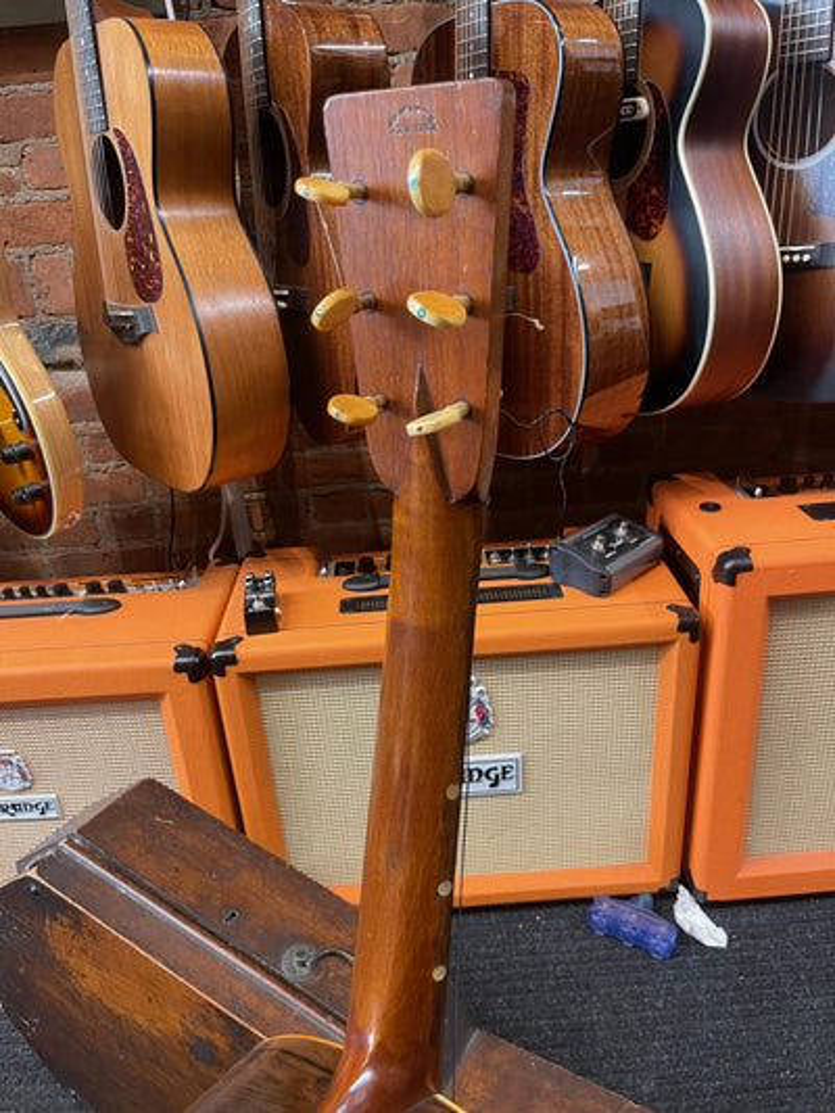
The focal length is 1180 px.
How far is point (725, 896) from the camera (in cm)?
118.9
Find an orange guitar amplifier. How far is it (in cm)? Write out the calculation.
Location: (527, 723)
Edges: (218, 690), (685, 752)
Span in pixels = √((685 − 218)² + (752 − 690)²) = 471 px
Actual span ≈ 44.9 cm
Distance = focal length × actual span / span in pixels = 1180 × 44.9 / 471 = 112.5 cm
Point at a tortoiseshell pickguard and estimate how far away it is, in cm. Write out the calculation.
Location: (518, 193)
Edges: (516, 72), (522, 272)
Span in pixels = √((522 − 516)² + (272 − 72)²) = 200 px
Actual span ≈ 18.1 cm
Distance = focal length × actual span / span in pixels = 1180 × 18.1 / 200 = 106.8 cm
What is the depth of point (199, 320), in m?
1.03
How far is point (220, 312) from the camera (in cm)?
103.9
